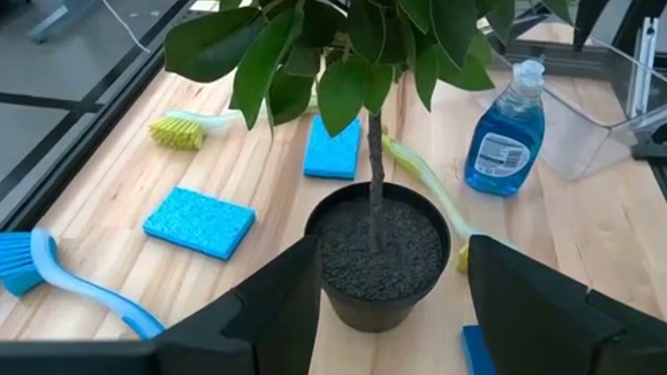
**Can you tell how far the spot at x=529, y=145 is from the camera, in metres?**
about 0.457 m

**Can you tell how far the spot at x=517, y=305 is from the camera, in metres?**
about 0.078 m

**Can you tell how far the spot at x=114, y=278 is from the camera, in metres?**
about 0.451 m

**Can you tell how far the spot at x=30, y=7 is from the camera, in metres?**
about 2.710 m

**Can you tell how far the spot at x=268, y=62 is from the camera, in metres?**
about 0.163 m

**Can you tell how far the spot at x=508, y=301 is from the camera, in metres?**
about 0.081 m

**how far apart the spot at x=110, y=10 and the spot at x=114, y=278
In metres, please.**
about 2.701 m

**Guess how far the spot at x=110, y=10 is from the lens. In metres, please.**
about 2.634 m

